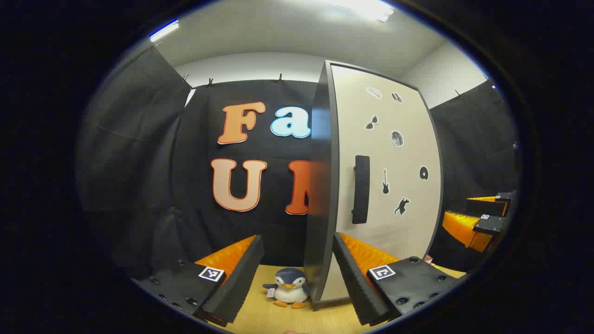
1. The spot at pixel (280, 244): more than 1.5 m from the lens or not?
Nope.
